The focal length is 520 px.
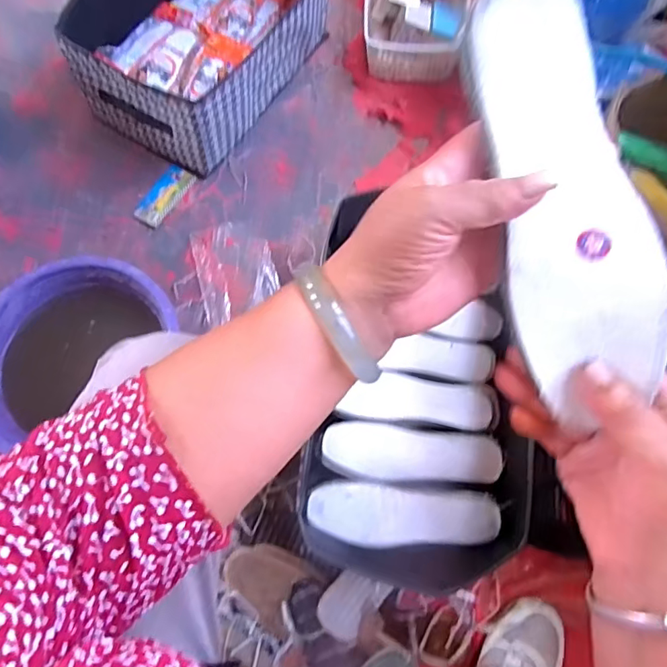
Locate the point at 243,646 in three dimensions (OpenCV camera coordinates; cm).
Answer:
(-11.6, 39.6, 68.1)

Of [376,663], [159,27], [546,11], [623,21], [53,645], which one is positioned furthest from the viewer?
[159,27]

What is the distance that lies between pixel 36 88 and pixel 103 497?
3.374ft

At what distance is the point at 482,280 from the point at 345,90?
2.819 ft

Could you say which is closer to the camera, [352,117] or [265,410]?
[265,410]

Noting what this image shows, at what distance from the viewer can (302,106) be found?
99.0 centimetres

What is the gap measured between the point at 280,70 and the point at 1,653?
94.4 cm

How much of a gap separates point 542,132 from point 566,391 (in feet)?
0.43

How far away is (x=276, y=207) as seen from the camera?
0.92m

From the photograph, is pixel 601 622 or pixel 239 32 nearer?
pixel 601 622

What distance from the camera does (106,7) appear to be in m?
0.87

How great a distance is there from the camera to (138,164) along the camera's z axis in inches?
35.95

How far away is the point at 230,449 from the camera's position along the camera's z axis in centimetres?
26.0

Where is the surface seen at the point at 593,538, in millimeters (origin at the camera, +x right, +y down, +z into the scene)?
(133, 105, 285)

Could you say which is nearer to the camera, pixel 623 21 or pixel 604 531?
pixel 604 531

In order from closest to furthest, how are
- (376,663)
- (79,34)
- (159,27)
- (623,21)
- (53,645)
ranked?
1. (53,645)
2. (376,663)
3. (623,21)
4. (79,34)
5. (159,27)

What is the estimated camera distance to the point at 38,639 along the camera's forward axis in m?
0.21

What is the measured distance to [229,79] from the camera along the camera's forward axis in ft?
2.52

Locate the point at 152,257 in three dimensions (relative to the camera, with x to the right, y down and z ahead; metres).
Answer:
(-0.312, -0.132, 0.869)

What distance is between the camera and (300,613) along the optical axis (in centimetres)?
70.1

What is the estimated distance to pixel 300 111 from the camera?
3.230 ft

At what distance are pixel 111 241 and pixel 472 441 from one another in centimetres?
66.7

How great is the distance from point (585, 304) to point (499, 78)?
12.0 cm
